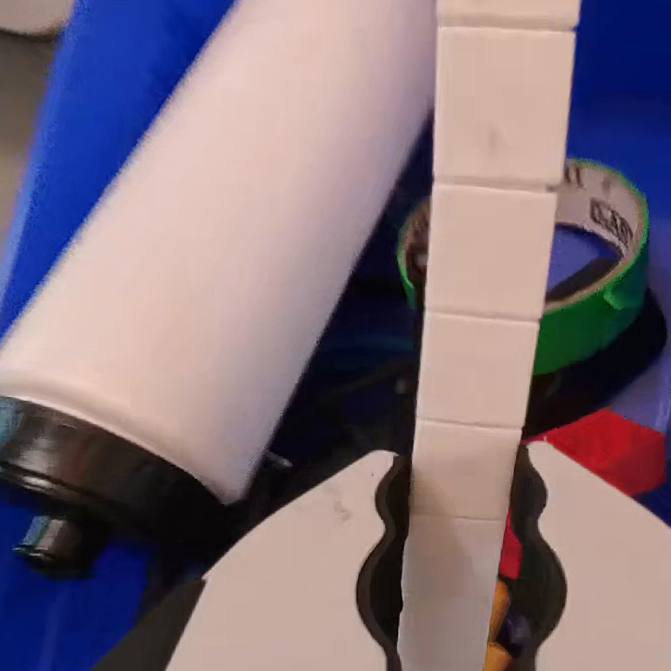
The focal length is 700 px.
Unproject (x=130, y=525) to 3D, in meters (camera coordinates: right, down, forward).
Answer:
(-0.049, 0.048, 0.177)

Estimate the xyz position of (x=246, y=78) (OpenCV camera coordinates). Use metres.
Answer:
(-0.022, -0.069, 0.232)

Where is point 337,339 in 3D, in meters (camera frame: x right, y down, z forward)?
(0.003, 0.004, 0.276)

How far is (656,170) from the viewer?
278 millimetres

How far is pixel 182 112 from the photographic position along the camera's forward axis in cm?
23.3

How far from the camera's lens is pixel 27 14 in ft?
1.288

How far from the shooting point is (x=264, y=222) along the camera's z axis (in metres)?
0.211

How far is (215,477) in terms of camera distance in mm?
191

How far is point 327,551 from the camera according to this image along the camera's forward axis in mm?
97

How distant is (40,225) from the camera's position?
23.3 centimetres

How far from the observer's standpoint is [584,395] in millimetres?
240

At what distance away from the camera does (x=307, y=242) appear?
21.8cm
